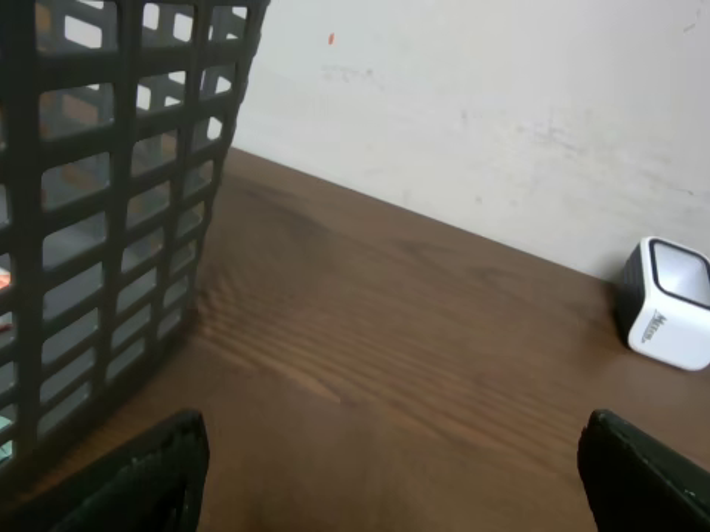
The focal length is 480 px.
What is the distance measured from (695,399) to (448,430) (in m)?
0.274

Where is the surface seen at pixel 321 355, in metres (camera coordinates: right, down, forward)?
(-0.024, 0.067, 0.360)

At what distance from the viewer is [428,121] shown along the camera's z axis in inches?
22.41

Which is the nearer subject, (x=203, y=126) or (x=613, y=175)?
(x=203, y=126)

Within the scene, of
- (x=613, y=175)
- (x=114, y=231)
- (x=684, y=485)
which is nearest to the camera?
(x=684, y=485)

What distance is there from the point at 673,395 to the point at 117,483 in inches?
19.38

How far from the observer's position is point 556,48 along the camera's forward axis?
1.636 ft

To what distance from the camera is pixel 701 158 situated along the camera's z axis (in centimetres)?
50.9

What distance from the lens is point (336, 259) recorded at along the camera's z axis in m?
0.476

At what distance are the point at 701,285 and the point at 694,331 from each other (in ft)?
0.187

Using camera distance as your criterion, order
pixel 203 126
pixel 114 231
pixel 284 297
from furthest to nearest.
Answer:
pixel 284 297 > pixel 203 126 > pixel 114 231

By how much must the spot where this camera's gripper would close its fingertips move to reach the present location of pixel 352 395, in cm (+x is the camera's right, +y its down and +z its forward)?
(-0.7, 5.6, 24.0)

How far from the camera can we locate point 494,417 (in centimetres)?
34.6

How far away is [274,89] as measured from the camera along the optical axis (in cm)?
59.9

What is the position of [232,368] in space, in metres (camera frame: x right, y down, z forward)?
(-0.081, 0.069, 0.330)

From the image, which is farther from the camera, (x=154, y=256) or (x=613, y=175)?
(x=613, y=175)

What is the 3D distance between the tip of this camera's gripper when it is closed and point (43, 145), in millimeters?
116

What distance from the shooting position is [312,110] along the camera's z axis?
59.9cm

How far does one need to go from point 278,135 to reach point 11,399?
1.649 ft

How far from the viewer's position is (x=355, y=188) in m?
0.633

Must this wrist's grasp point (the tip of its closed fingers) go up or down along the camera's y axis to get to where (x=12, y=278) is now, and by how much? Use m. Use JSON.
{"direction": "up", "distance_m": 0.030}

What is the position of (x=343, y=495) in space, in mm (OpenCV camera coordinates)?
(-6, 130, 270)

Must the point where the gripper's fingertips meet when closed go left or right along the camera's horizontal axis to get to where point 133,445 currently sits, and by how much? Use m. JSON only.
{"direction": "left", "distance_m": 0.041}

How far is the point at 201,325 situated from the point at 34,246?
21.8 centimetres

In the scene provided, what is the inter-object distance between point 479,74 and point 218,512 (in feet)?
1.608

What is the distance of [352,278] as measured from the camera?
455 mm

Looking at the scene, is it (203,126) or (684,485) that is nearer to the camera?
(684,485)
